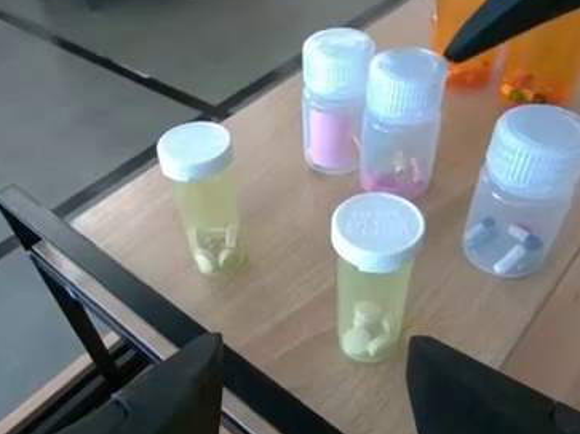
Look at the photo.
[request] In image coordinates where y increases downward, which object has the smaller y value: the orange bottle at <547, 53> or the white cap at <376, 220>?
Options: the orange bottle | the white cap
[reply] the orange bottle
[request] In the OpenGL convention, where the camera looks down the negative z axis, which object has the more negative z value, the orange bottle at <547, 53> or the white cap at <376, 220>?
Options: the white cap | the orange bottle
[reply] the orange bottle
